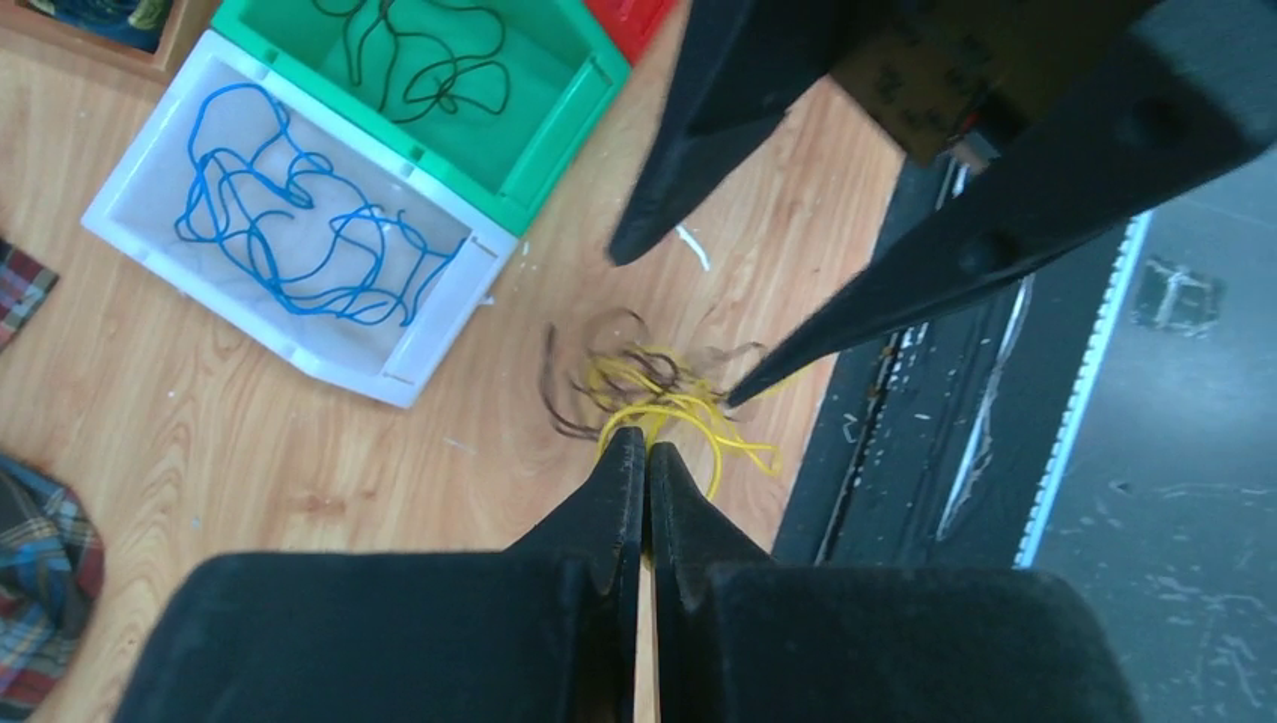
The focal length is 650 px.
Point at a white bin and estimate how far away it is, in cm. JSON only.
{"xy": [369, 357], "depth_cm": 38.5}
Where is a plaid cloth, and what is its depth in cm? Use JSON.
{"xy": [50, 543], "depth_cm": 38.9}
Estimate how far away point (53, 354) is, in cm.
40.5
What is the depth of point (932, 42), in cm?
12.8
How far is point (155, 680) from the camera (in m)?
0.031
